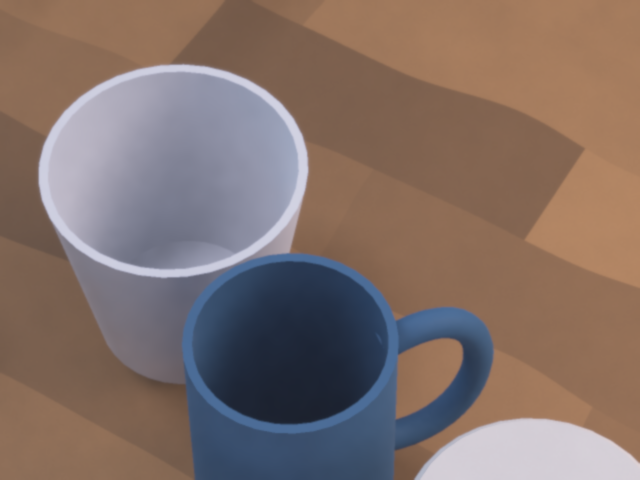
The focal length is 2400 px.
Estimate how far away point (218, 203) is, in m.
0.85
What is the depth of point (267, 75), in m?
0.92
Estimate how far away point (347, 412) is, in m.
0.71
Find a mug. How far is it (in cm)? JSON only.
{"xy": [310, 370], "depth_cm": 79.0}
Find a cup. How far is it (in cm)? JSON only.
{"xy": [168, 198], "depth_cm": 85.0}
